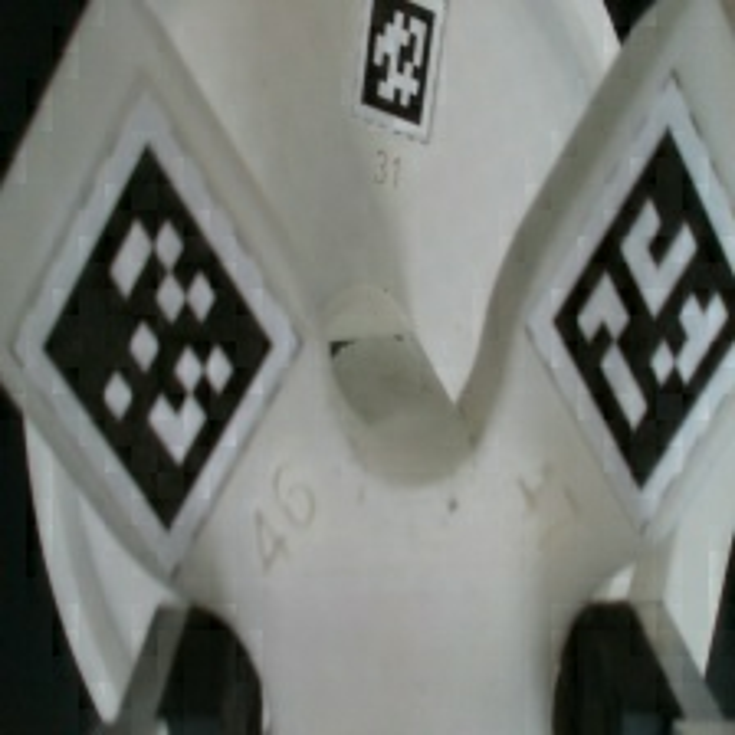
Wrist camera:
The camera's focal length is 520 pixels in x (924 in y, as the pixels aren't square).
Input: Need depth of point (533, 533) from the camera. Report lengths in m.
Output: Point (533, 533) sits about 0.069 m away.
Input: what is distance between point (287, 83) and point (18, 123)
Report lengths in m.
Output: 0.082 m or so.
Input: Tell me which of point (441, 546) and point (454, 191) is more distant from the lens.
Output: Point (454, 191), it's more distant.
